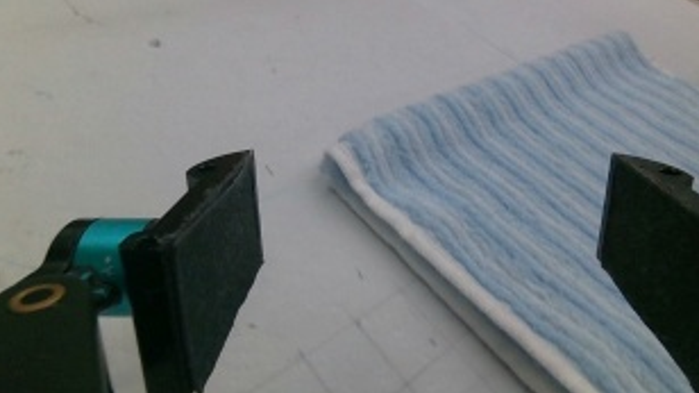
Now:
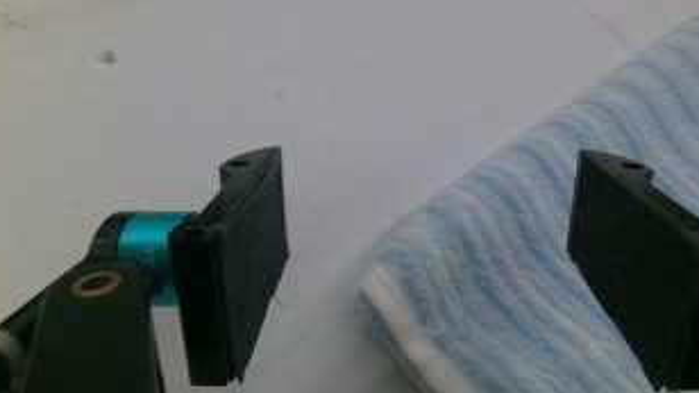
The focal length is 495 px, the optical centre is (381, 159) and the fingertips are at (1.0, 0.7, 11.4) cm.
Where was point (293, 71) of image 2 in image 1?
[283, 60]
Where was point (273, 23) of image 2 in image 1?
[269, 34]
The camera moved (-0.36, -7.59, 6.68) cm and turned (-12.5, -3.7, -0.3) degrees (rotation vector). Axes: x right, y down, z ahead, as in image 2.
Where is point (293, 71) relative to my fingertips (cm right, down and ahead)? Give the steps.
Same point in image 1: (283, 60)
Lens distortion: small
Without the rotation = (283, 60) rotated by (12.5, 3.7, 0.3) degrees = (311, -58)
Parallax in y = -58 - 71 = -129 px
Pixels from centre = -58 - 159 = -217 px
Depth = (focal length * move down - pixels from centre * move ahead) / parallax = (495 * (-7.59) - (-217) * 6.68) / (-129) = (-3757.05 - (-1449.56)) / (-129) = -2307.49 / (-129) = 17.9 cm
Right of the camera = (x - centre x) * depth / focal length = (293 - 381) * 17.9 / 495 = -3.2 cm
Down from the camera = (y - centre y) * depth / focal length = (71 - 159) * 17.9 / 495 = -3.2 cm
Offset = (right, down, depth) - fingertips = (-3.2, -3.2, 17.9) - (1.0, 0.7, 11.4) = (-4.2, -3.9, 6.5) cm
Between the fingers? no
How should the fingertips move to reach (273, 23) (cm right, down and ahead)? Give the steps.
Same point in image 1: (269, 34)
Lens distortion: small
Without the rotation = (269, 34) rotated by (12.5, 3.7, 0.3) degrees = (295, -88)
Parallax in y = -88 - 23 = -111 px
Pixels from centre = -88 - 159 = -247 px
Depth = (focal length * move down - pixels from centre * move ahead) / parallax = (495 * (-7.59) - (-247) * 6.68) / (-111) = (-3757.05 - (-1649.96)) / (-111) = -2107.09 / (-111) = 19.0 cm
Right of the camera = (x - centre x) * depth / focal length = (273 - 381) * 19.0 / 495 = -4.1 cm
Down from the camera = (y - centre y) * depth / focal length = (23 - 159) * 19.0 / 495 = -5.2 cm
Offset = (right, down, depth) - fingertips = (-4.1, -5.2, 19.0) - (1.0, 0.7, 11.4) = (-5.1, -5.9, 7.6) cm
Between the fingers? no
